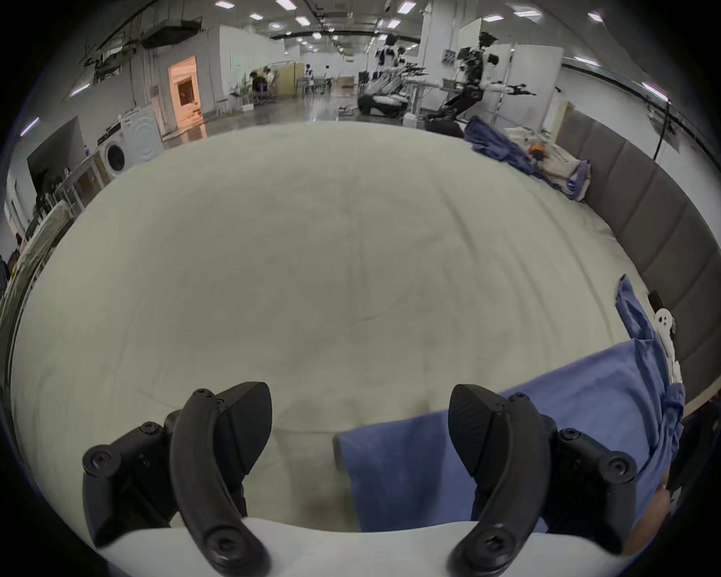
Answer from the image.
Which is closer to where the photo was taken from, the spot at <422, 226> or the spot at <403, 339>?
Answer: spot at <403, 339>
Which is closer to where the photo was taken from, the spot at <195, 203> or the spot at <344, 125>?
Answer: spot at <195, 203>
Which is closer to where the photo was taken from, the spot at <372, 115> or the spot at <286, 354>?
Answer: spot at <286, 354>
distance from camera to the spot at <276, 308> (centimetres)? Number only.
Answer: 14.7
